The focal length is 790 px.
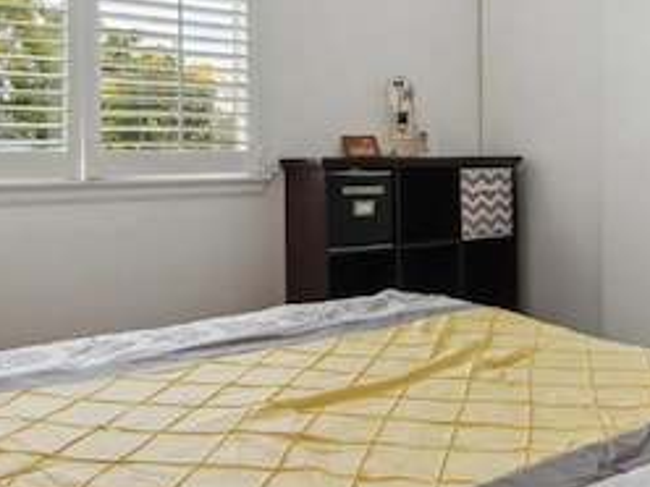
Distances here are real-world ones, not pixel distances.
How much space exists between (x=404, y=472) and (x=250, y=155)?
2.03 meters

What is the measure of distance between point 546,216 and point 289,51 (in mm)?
1307

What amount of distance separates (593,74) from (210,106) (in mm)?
1532

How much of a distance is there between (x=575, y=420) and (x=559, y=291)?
2.09 meters

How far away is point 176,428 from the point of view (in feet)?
4.64

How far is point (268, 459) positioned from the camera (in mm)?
1259

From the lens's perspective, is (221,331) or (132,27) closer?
(221,331)

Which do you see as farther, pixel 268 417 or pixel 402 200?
pixel 402 200

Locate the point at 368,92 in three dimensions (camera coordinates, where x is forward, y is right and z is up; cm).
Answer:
(331, 19, 65)

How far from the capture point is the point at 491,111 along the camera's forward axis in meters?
3.59

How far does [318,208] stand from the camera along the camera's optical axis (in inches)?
114

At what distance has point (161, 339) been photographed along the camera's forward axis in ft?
6.52

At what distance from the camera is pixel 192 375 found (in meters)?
1.71

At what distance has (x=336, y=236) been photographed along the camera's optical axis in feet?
9.52

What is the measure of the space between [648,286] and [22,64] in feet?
7.58

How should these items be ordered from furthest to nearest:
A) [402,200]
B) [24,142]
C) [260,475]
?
[402,200] > [24,142] > [260,475]

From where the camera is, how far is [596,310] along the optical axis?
3176mm

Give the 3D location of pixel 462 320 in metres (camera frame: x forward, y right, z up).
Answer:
(2.03, 0.36, -0.19)

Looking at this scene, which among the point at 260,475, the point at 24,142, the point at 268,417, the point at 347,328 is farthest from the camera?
the point at 24,142

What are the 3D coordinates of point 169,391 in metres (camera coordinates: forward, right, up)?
(1.61, -0.29, -0.28)

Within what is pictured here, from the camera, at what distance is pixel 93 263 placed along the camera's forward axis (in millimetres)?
2782

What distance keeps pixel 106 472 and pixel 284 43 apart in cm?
216
